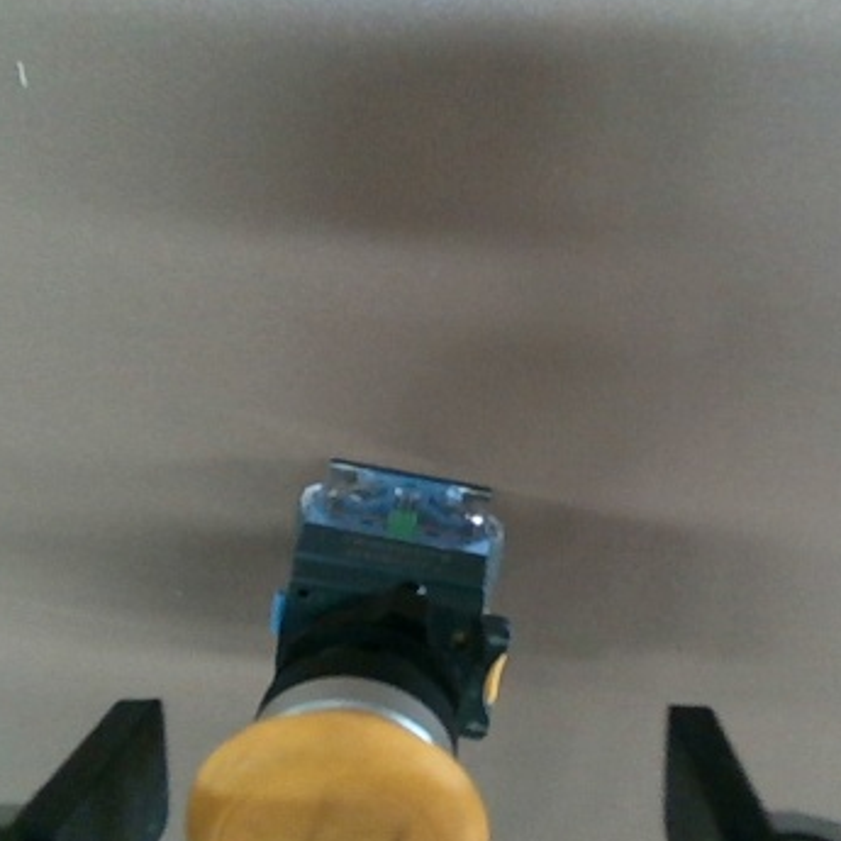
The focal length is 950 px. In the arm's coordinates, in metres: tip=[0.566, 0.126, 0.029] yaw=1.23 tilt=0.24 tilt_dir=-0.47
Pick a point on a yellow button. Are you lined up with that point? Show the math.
Yellow button: pixel (337, 830)
Going straight down, the gripper lands at: (424, 737)
Gap right in the image: about -0.006 m
Gap up in the image: about 0.023 m (as if seen from straight overhead; perspective puts the point's pixel below the landing spot)
Image right, in the arm's axes = (cos(yaw), sin(yaw)) = (cos(1.23), sin(1.23)) = (0.334, 0.942)
Image up, in the arm's axes = (-sin(yaw), cos(yaw)) = (-0.942, 0.334)
Move = gap right * image right + gap up * image up = -0.006 * (0.334, 0.942) + 0.023 * (-0.942, 0.334) = (-0.024, 0.002) m
New position = tip + move = (0.566, 0.126) + (-0.024, 0.002) = (0.542, 0.128) m
Length of the move = sqrt((-0.024)^2 + 0.002^2) = 0.024 m
Lined up (within 0.02 m)? 0.024 >= 0.02, so no
